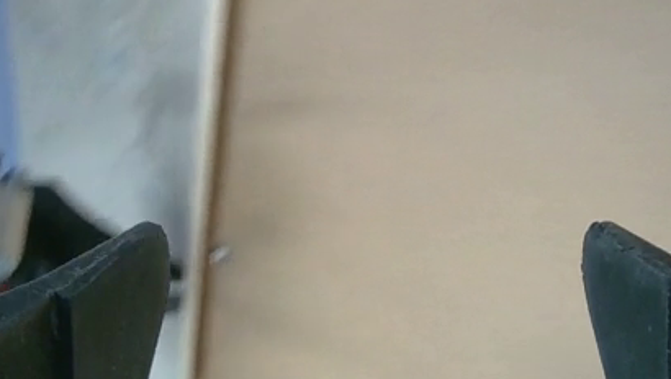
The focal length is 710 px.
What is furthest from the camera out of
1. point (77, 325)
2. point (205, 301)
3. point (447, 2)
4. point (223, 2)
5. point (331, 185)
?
point (205, 301)

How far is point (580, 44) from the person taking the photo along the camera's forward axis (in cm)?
24.3

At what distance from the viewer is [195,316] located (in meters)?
0.472

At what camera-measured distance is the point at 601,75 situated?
0.784 ft

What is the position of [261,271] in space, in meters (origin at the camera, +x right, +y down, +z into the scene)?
(-0.042, 0.047, 0.416)

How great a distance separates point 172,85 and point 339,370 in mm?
216

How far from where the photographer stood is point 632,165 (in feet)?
0.772

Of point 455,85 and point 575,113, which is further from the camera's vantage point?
point 455,85

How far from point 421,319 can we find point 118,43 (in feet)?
1.047

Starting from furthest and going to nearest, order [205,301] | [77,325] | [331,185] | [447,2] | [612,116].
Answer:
[205,301] > [331,185] > [447,2] > [612,116] > [77,325]

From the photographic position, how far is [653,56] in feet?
0.734

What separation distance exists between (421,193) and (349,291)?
0.074 m

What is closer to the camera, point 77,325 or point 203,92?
point 77,325

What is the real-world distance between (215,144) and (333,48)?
0.389ft

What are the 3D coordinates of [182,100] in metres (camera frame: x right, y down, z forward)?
(-0.097, -0.057, 0.460)

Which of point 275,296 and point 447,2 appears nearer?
point 447,2

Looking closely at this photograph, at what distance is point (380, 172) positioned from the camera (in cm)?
33.0

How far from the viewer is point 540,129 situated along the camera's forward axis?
0.261m

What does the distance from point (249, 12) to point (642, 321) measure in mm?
316

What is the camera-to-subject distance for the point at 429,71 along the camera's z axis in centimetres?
29.8

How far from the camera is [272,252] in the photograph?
1.329 ft

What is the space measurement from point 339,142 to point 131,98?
8.82 inches

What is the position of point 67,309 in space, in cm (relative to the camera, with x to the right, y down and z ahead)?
(-3.8, 1.7, 10.4)
